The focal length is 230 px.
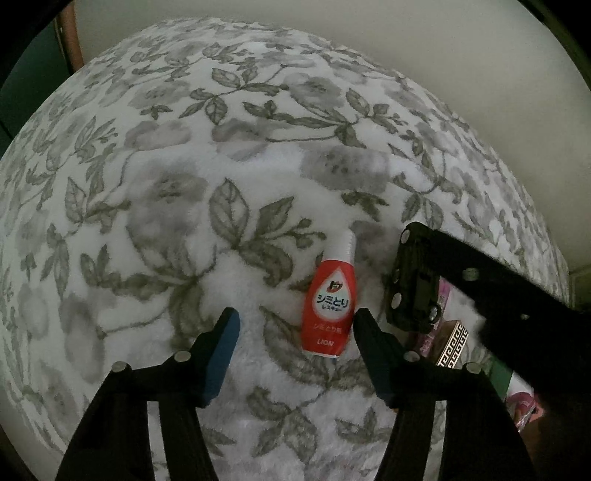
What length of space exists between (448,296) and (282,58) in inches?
12.62

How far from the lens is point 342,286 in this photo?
12.0cm

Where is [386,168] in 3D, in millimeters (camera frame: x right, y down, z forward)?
(75, -70, 165)

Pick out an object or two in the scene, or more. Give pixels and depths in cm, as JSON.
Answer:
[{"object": "red bottle", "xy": [327, 309], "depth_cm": 11.6}]

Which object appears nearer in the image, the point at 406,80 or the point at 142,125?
the point at 142,125

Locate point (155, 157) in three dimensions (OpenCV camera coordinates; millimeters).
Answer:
(-103, -71, 134)

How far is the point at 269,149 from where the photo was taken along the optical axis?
0.474ft

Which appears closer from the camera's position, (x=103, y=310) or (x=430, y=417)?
(x=430, y=417)

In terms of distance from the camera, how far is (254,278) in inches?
5.16

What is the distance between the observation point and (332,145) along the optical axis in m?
0.155

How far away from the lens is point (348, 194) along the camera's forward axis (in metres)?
0.158

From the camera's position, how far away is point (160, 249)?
12.4cm

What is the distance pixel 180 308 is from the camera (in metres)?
0.118

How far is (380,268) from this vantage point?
14.7 centimetres

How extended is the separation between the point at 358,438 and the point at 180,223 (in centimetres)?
18.5

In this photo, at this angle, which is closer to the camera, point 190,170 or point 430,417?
point 430,417

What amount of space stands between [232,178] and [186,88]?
0.141 m

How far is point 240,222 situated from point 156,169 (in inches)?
3.06
